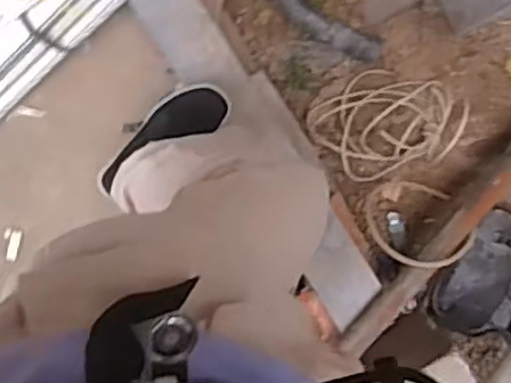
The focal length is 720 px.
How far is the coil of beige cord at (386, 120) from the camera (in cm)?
121.7
